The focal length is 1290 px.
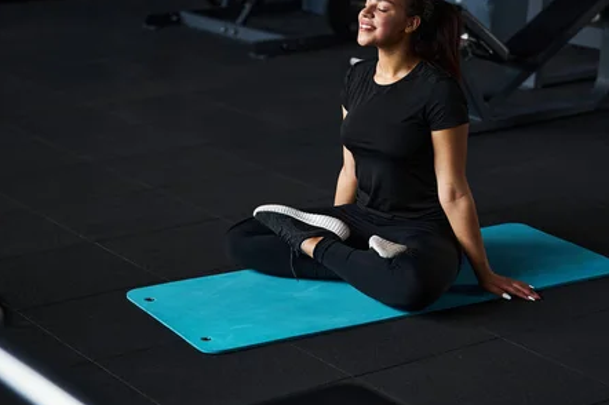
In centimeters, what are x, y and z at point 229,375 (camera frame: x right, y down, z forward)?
(-16, 36, 270)

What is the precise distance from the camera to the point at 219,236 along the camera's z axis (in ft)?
11.7

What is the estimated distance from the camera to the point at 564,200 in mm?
3888

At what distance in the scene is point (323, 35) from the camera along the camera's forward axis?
6.20 meters

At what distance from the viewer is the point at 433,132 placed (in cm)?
300

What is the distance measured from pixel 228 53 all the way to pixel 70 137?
1587 mm

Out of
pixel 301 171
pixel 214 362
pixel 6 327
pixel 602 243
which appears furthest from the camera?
pixel 301 171

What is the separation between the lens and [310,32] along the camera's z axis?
256 inches

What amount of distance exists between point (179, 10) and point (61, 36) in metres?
0.91

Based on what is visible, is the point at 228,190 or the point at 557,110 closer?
the point at 228,190

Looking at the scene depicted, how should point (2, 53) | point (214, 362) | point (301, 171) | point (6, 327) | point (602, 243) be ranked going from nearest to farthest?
point (6, 327), point (214, 362), point (602, 243), point (301, 171), point (2, 53)

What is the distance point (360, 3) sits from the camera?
6090mm

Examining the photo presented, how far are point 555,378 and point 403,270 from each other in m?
0.44

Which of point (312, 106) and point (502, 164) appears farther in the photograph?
point (312, 106)

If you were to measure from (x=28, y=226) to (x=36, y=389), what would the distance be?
104 inches

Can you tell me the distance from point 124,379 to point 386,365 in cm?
55

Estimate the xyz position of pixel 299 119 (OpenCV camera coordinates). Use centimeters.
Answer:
(-2, -31, 487)

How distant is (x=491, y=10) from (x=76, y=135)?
2269 mm

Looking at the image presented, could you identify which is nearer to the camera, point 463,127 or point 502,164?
point 463,127

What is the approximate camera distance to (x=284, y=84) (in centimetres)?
545

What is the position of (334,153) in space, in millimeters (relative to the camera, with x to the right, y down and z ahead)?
(101, -166, 4382)

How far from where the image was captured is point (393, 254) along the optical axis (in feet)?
9.72

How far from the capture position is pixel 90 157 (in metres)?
4.35
